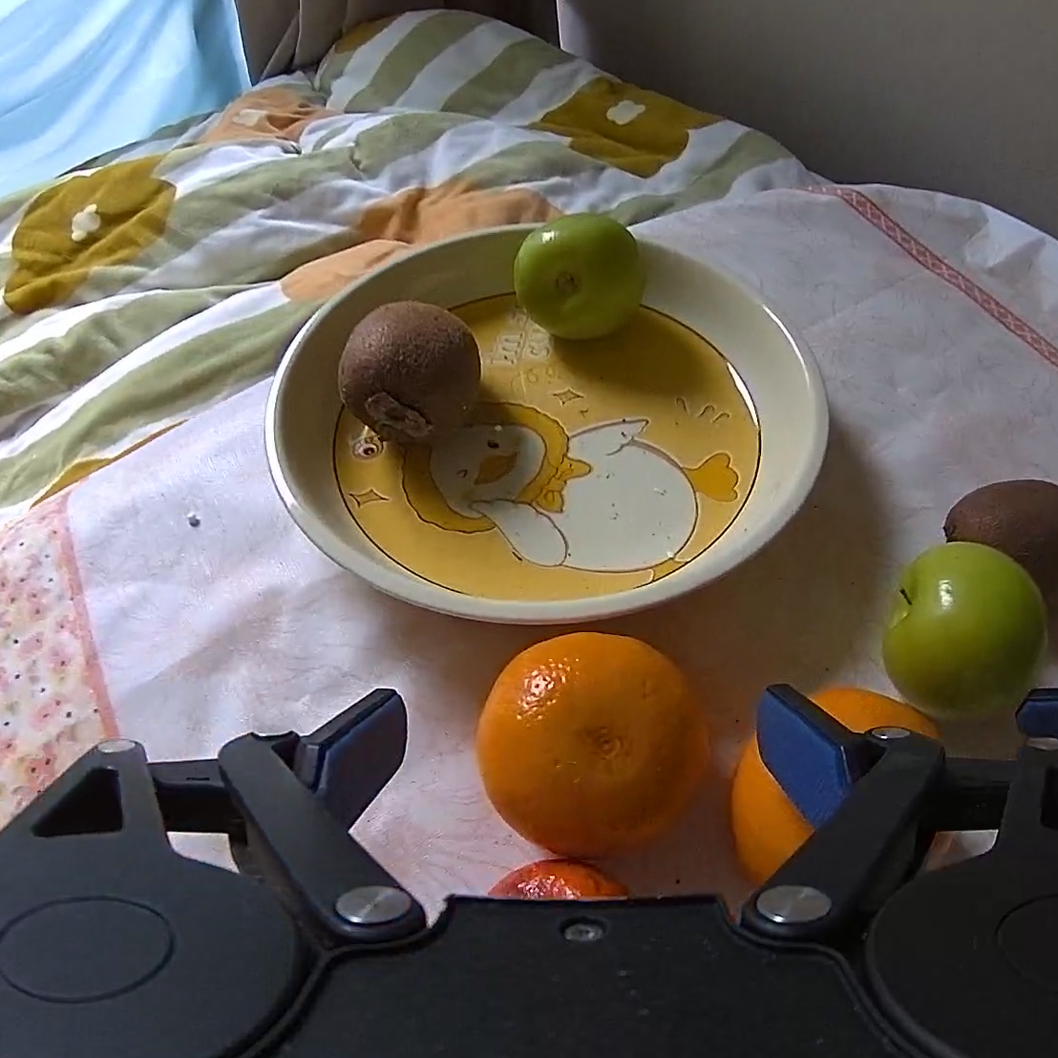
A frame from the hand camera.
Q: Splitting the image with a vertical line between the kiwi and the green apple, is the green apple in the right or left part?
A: Right.
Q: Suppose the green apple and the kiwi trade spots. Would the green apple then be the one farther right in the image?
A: No.
